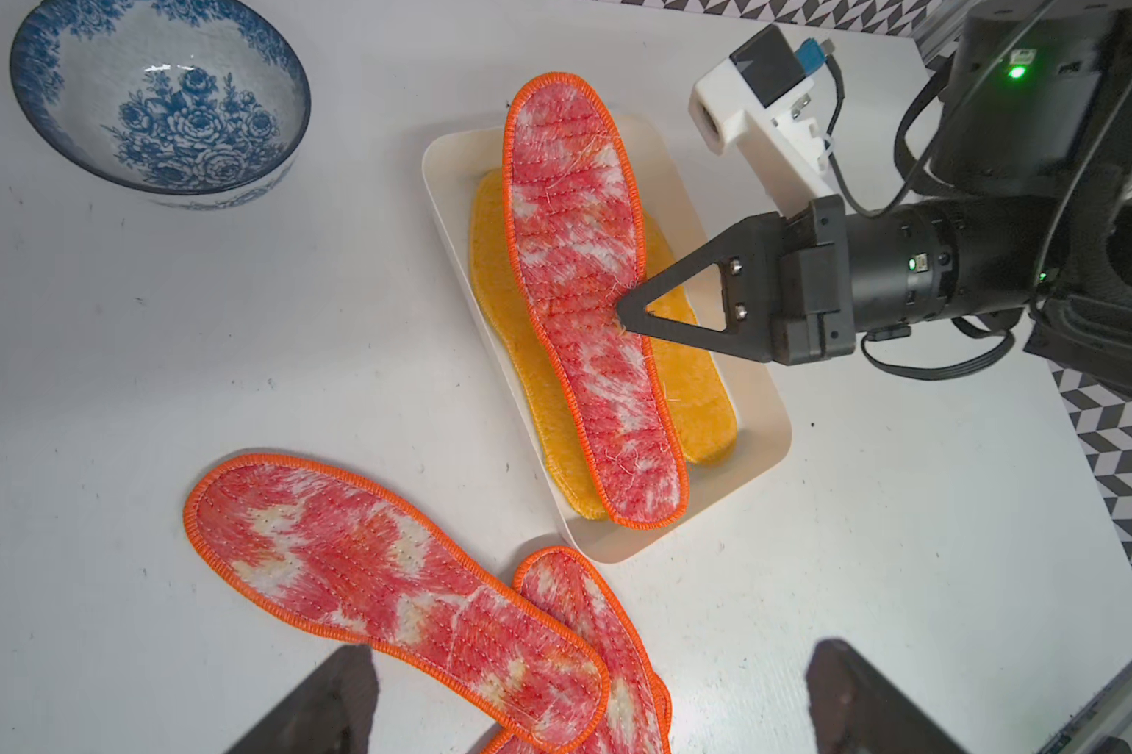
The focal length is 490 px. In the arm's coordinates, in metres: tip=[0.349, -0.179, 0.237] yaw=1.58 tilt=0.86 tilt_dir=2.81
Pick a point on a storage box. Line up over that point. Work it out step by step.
Storage box: at (446, 222)
Spot straight below the gripper: (426, 577)
Offset right in the image ≈ -0.005 m (measured parallel to the ground, though from here the point appears right of the landing spot)
Offset up in the image ≈ 0.220 m
Image right, in the arm's axes = (cos(yaw), sin(yaw)) = (cos(1.58), sin(1.58)) = (-0.009, 1.000)
Image up, in the arm's axes = (-sin(yaw), cos(yaw)) = (-1.000, -0.009)
Move = offset right × image right + offset up × image up = -0.005 × (-0.009, 1.000) + 0.220 × (-1.000, -0.009) = (-0.220, -0.007) m
Target = tip + move = (0.349, -0.179) + (-0.220, -0.007) = (0.129, -0.186) m
Distance to move = √((-0.220)² + (-0.007)²) = 0.220 m
Lined up to begin with (within 0.02 m)? 0.220 ≥ 0.02, so no
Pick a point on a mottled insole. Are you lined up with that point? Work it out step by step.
Mottled insole: at (583, 299)
Spot straight below the gripper: (426, 577)
Offset right in the image ≈ 0.068 m
Offset up in the image ≈ 0.143 m
Image right, in the arm's axes = (cos(yaw), sin(yaw)) = (cos(1.58), sin(1.58)) = (-0.009, 1.000)
Image up, in the arm's axes = (-sin(yaw), cos(yaw)) = (-1.000, -0.009)
Move = offset right × image right + offset up × image up = 0.068 × (-0.009, 1.000) + 0.143 × (-1.000, -0.009) = (-0.144, 0.067) m
Target = tip + move = (0.349, -0.179) + (-0.144, 0.067) = (0.205, -0.112) m
Distance to move = √((-0.144)² + 0.067²) = 0.159 m
Lined up (within 0.02 m)? 0.159 ≥ 0.02, so no
